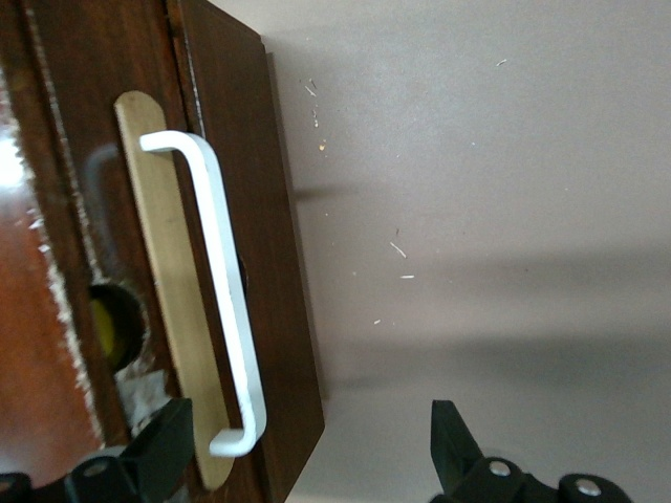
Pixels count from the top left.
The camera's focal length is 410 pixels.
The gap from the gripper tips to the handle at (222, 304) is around 6.5 centimetres.
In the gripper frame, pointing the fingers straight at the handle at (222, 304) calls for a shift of 4.4 centimetres left and 3.7 centimetres up.
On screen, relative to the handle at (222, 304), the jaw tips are lower.
